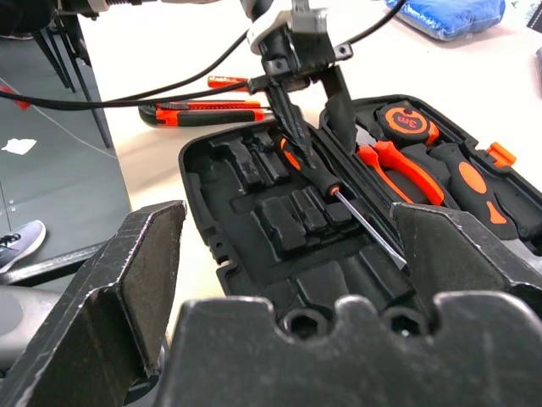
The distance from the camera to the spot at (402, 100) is 38.1 cm.
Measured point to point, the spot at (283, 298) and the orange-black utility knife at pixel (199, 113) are 22.7 cm apart.
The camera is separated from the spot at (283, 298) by 23.7 cm.
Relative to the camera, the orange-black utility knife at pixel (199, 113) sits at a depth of 36.6 cm.
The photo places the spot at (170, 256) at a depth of 8.6 cm.
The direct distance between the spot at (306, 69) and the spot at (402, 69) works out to 27.5 cm.
